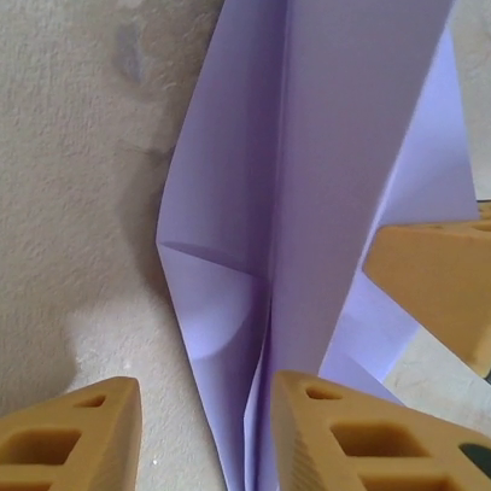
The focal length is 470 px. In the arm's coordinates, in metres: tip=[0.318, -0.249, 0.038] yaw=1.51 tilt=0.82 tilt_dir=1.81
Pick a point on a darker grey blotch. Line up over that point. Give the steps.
Darker grey blotch: pixel (128, 56)
Where the gripper would land: (135, 354)
Gap right in the picture ≈ -0.002 m
Gap up in the picture ≈ 0.064 m
Picture right, in the arm's axes = (cos(yaw), sin(yaw)) = (cos(1.51), sin(1.51)) = (0.061, 0.998)
Picture up, in the arm's axes = (-sin(yaw), cos(yaw)) = (-0.998, 0.061)
Move = gap right · picture right + gap up · picture up = -0.002 · (0.061, 0.998) + 0.064 · (-0.998, 0.061) = (-0.064, 0.002) m
Target = tip + move = (0.318, -0.249) + (-0.064, 0.002) = (0.254, -0.247) m
Distance to move = √((-0.064)² + 0.002²) = 0.064 m
Lined up before moving (within 0.02 m)? 0.064 ≥ 0.02, so no
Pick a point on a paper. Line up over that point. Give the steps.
Paper: pixel (321, 134)
Where the gripper would land: (135, 354)
Gap right in the picture ≈ 0.036 m
Gap up in the picture ≈ 0.049 m
Picture right, in the arm's axes = (cos(yaw), sin(yaw)) = (cos(1.51), sin(1.51)) = (0.061, 0.998)
Picture up, in the arm's axes = (-sin(yaw), cos(yaw)) = (-0.998, 0.061)
Move = gap right · picture right + gap up · picture up = 0.036 · (0.061, 0.998) + 0.049 · (-0.998, 0.061) = (-0.047, 0.039) m
Target = tip + move = (0.318, -0.249) + (-0.047, 0.039) = (0.271, -0.210) m
Distance to move = √((-0.047)² + 0.039²) = 0.061 m
Lined up before moving (within 0.02 m)? 0.061 ≥ 0.02, so no
